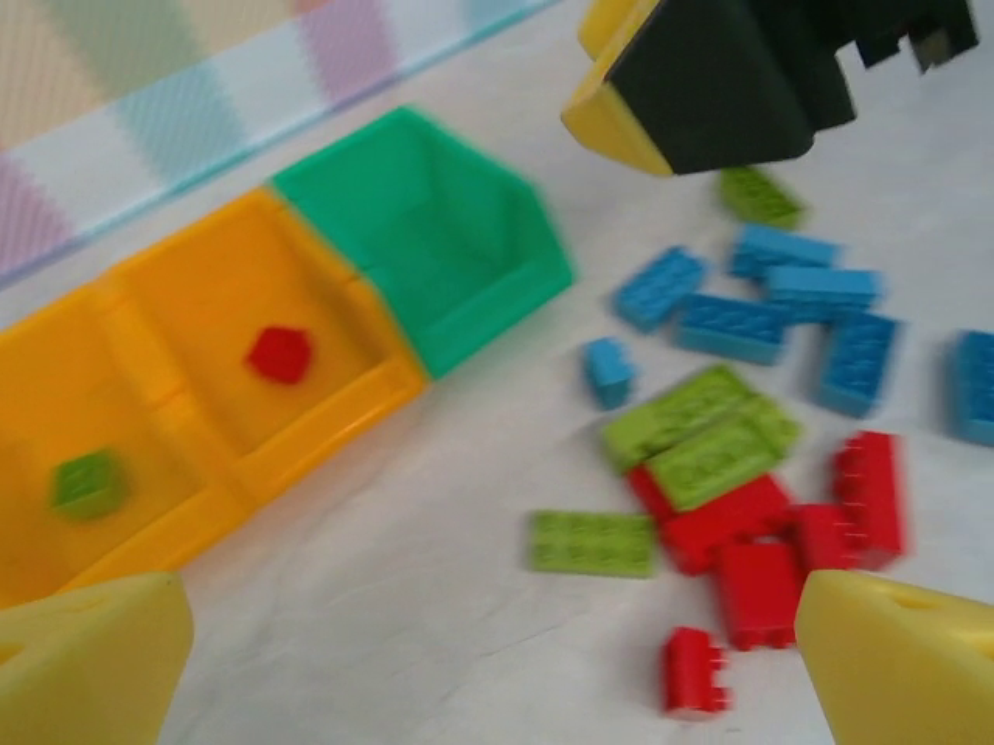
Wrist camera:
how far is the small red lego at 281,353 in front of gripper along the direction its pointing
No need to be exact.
Around 0.30 m.

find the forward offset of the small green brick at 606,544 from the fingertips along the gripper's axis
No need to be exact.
Around 0.18 m.

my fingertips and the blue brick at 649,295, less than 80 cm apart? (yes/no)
Yes.

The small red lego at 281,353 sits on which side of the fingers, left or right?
Left.

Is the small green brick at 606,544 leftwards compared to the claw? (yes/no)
No.

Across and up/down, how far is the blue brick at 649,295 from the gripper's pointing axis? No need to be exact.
Right by 0.11 m; down by 0.06 m.

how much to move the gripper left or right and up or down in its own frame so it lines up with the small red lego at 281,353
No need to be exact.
Left by 0.13 m; down by 0.09 m.

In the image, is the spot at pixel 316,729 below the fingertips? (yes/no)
Yes.

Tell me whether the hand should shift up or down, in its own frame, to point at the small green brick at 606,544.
Down.

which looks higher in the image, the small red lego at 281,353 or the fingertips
The small red lego at 281,353.

